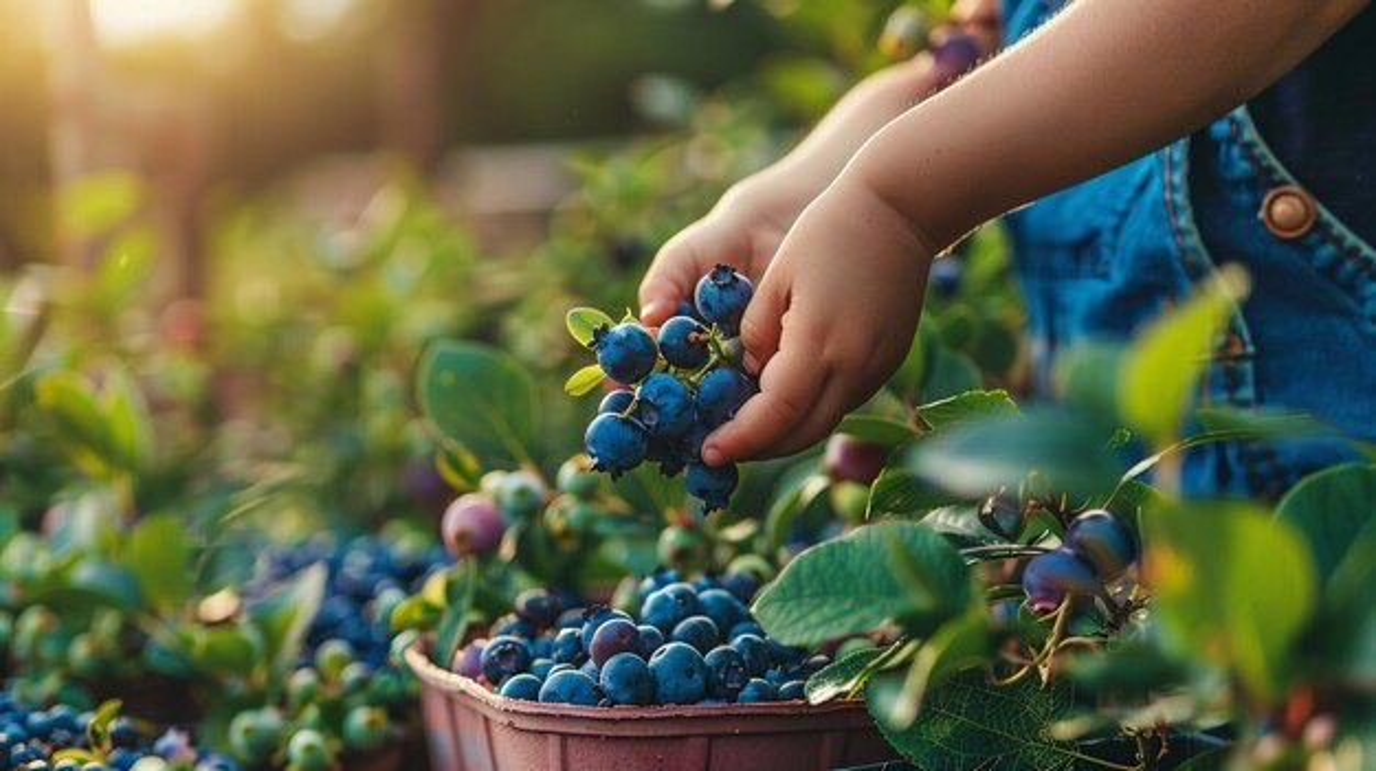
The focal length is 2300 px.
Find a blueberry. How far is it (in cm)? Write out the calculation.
Position in the image: (1056, 578)
Opposite edges: (1023, 587), (1093, 572)
Size in the image = √((1093 − 1023)² + (587 − 572)²) = 72 px
True size ≈ 1.8 cm
Depth = focal length × true size / size in the image = 2300 × 1.8 / 72 = 57.5 cm
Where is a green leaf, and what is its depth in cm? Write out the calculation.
Position in the image: (1018, 455)
Opposite edges: (904, 462), (1111, 453)
Size in the image = √((1111 − 904)² + (462 − 453)²) = 207 px
True size ≈ 4.3 cm
Depth = focal length × true size / size in the image = 2300 × 4.3 / 207 = 47.8 cm
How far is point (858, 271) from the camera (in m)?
0.626
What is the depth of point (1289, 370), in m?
0.779
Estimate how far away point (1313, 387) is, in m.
0.774
